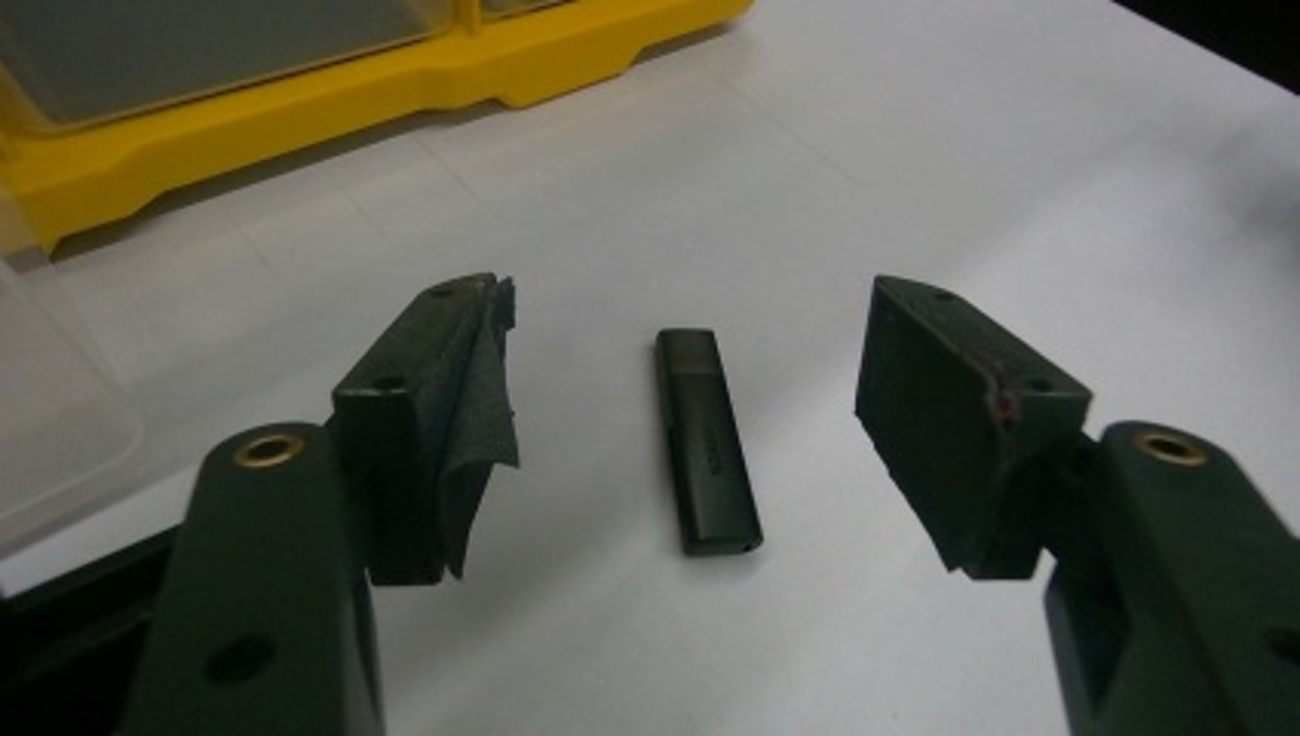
The estimated width of the small black stick is 18 mm.
